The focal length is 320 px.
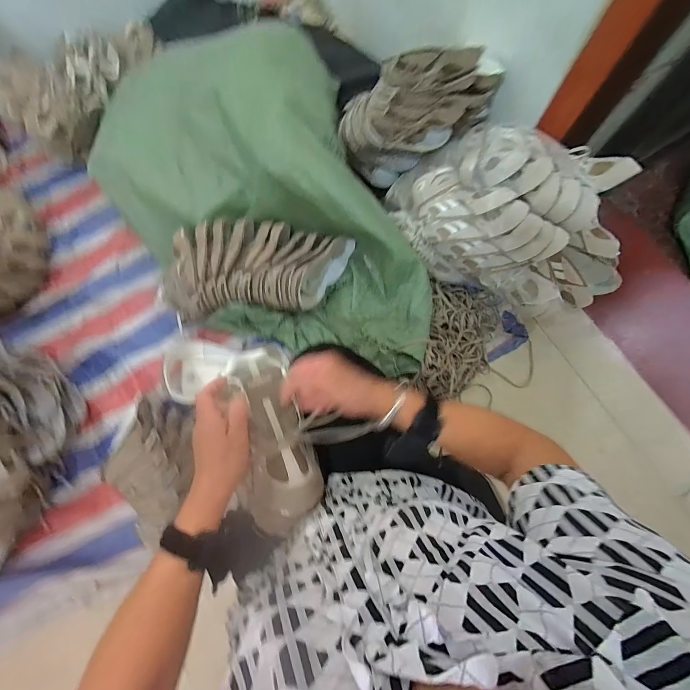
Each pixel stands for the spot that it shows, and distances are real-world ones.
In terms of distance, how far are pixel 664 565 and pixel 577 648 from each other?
73mm

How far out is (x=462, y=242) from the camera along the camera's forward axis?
747 mm

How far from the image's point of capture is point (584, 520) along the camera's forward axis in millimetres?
239

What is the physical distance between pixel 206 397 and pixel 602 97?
111.7 centimetres

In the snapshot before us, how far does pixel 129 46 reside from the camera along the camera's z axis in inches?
38.23

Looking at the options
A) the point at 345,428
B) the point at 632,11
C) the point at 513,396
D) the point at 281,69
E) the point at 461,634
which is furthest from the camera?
the point at 513,396

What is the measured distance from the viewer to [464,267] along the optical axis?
796mm

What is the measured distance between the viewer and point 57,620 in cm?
75.3

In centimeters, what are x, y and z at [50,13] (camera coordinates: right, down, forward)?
(-102.5, -115.7, 112.2)

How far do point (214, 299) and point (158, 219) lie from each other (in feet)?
0.842

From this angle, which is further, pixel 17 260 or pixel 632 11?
pixel 17 260

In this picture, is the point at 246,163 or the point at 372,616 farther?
the point at 246,163

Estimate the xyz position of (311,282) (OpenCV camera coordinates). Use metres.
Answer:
(-0.095, -0.179, 0.918)

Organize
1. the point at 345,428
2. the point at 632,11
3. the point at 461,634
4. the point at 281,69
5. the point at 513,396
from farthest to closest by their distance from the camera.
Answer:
the point at 513,396
the point at 281,69
the point at 632,11
the point at 345,428
the point at 461,634

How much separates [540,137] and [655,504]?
0.960 m

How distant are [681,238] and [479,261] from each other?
89.2cm

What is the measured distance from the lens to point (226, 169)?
32.54 inches

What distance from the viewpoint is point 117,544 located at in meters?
0.808

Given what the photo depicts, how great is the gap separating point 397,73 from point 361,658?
967 mm

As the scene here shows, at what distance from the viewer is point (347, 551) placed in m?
0.301

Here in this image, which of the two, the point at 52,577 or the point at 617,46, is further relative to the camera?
the point at 52,577

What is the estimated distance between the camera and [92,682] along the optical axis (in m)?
0.247

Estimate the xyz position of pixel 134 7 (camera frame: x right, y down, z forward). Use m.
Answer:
(-0.781, -1.249, 1.193)
